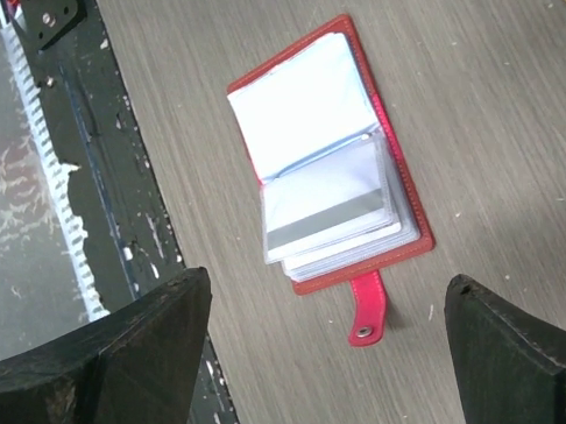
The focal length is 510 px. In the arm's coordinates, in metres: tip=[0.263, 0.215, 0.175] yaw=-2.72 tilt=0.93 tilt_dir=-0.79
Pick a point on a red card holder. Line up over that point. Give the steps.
Red card holder: at (356, 273)
Where the gripper would land: (449, 248)
Offset right in the picture ~ -0.059 m
Offset up in the picture ~ -0.017 m
Picture right, in the arm's axes = (cos(yaw), sin(yaw)) = (cos(-2.72), sin(-2.72)) = (-0.912, -0.409)
Picture up, in the arm's axes = (-sin(yaw), cos(yaw)) = (0.409, -0.912)
Move = offset right * picture right + offset up * picture up = -0.059 * (-0.912, -0.409) + (-0.017) * (0.409, -0.912) = (0.047, 0.040) m
New position = tip + move = (0.263, 0.215) + (0.047, 0.040) = (0.310, 0.255) m
Length of the move = sqrt(0.047**2 + 0.040**2) = 0.062 m
Already lined up (within 0.02 m)? 0.062 >= 0.02, so no
